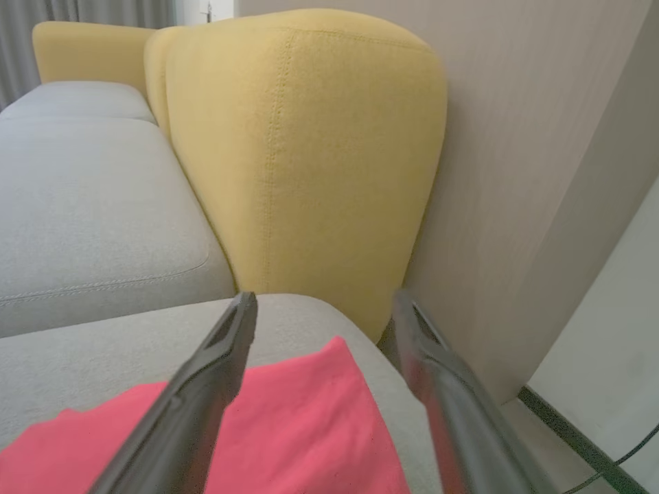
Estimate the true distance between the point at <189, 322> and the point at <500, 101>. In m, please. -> 0.484
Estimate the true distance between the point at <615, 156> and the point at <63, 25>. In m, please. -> 2.764
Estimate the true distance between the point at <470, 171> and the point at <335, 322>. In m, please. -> 0.316
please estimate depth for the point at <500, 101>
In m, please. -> 0.474
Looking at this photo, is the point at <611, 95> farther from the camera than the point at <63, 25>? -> no
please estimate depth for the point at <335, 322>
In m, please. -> 0.399
